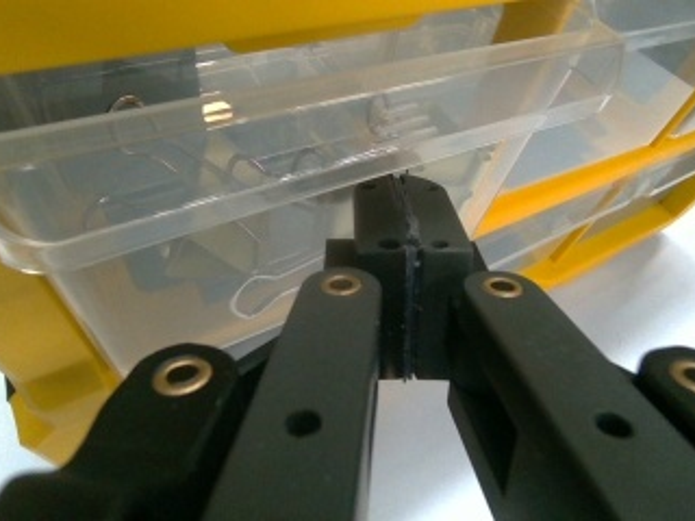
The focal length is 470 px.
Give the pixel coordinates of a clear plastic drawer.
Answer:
(261, 140)

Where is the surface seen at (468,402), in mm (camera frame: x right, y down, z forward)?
(22, 26, 84)

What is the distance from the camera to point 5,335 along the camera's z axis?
91mm

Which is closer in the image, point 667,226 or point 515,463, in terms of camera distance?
point 515,463

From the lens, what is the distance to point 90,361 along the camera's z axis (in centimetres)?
11.1

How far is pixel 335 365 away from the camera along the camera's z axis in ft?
0.209

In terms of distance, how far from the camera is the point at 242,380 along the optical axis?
0.069m

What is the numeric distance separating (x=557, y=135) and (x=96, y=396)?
0.551 feet

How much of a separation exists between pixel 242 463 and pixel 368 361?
2.1 cm

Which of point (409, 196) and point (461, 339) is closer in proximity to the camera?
point (461, 339)

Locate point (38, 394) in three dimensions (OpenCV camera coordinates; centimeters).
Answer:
(-7.0, 3.0, 10.8)

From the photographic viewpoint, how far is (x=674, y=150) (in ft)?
0.732

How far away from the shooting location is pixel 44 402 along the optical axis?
0.110 metres

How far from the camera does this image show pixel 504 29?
0.114 metres

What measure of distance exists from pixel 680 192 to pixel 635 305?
3.61 inches

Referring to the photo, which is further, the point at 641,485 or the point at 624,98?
the point at 624,98

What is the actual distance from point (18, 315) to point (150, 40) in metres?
0.060

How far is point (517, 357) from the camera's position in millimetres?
64
